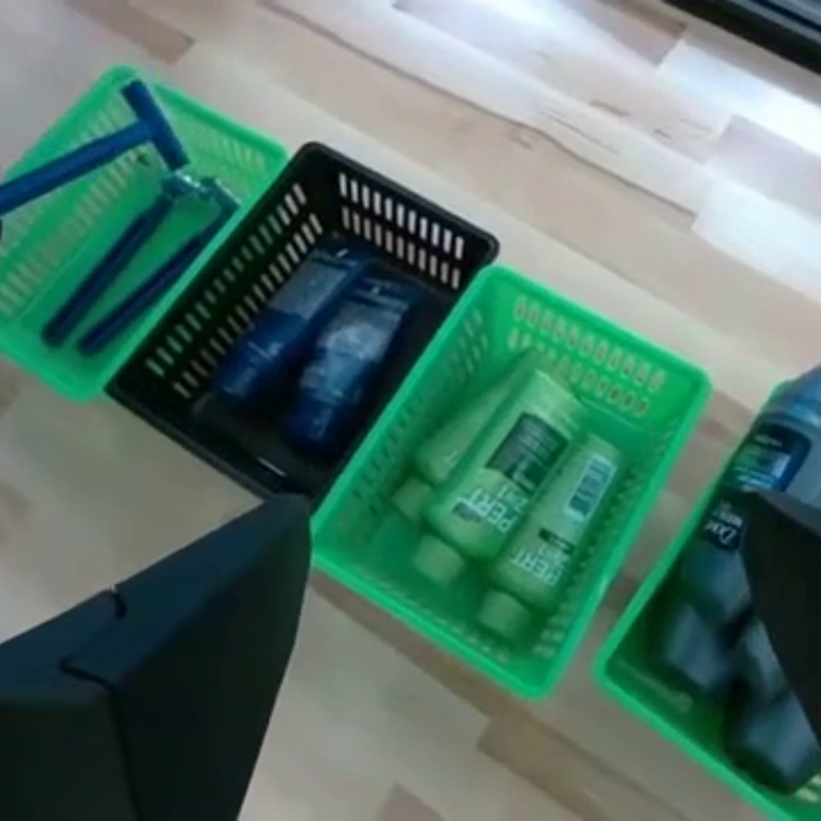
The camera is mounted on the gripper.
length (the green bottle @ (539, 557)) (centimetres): 9
